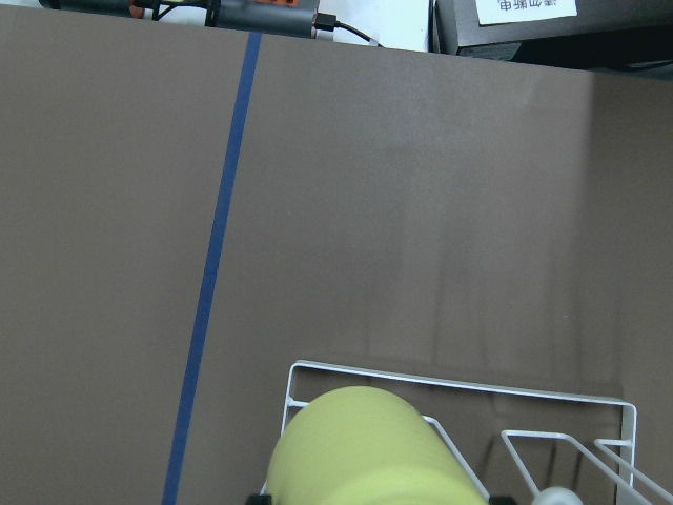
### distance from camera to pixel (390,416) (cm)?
approximately 16.4 cm

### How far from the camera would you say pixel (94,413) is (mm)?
approximately 343 mm

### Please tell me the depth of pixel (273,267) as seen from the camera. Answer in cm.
approximately 34.8 cm

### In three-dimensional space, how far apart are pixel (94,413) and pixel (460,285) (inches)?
approximately 10.8 in

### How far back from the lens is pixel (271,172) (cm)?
approximately 35.5 cm

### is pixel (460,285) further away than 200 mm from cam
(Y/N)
Y

